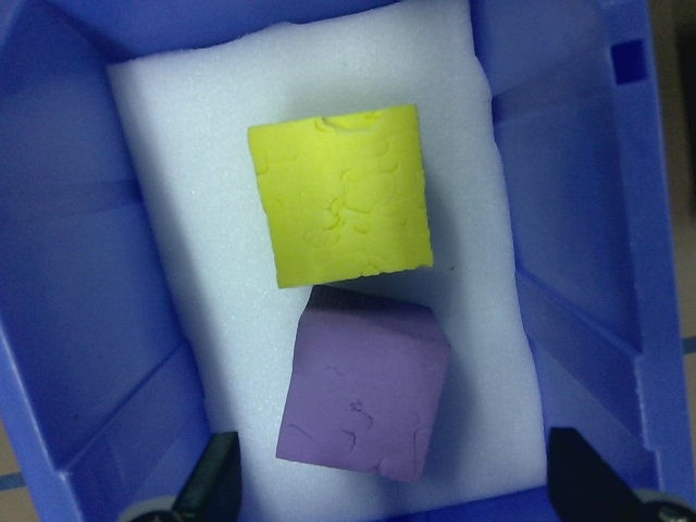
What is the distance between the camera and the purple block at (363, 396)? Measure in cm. Estimated at 19.7 centimeters.
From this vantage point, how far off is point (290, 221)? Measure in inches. Maybe 7.2 inches.
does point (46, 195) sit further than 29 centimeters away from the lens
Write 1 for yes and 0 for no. 0
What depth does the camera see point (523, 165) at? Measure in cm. Roughly 20.9 centimeters from the viewpoint.
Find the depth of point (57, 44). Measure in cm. Looks like 19.7 centimeters.
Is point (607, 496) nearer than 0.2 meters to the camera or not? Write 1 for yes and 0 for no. 1
